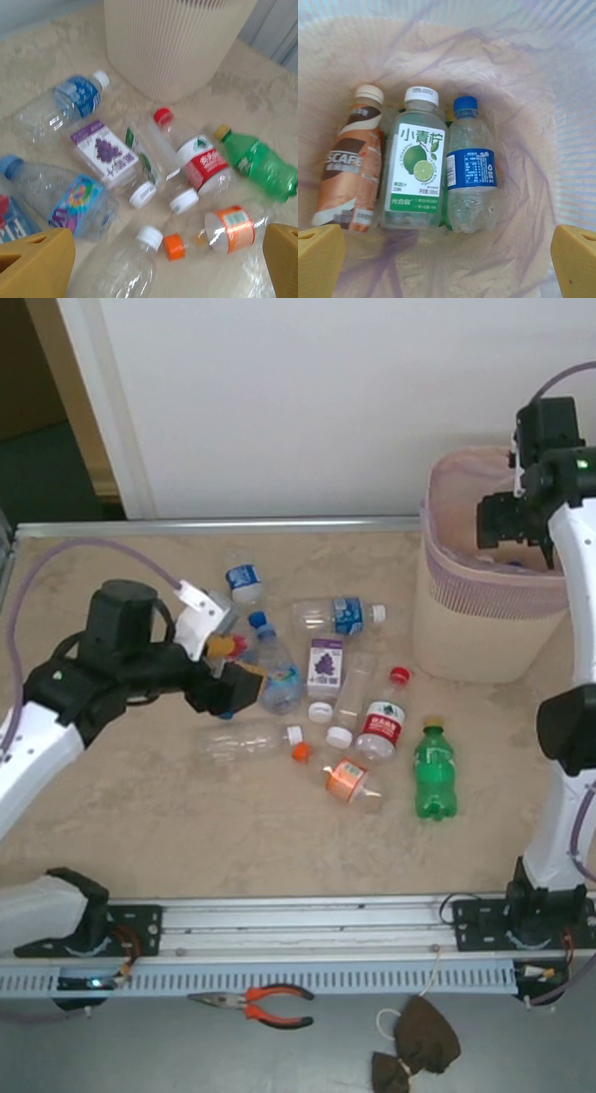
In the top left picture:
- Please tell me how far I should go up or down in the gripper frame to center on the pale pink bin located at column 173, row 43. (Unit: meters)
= 0.053 up
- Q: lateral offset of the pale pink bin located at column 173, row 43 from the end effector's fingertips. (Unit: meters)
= 0.010 to the right
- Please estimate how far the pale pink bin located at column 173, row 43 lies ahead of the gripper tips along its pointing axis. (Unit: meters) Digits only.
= 0.313
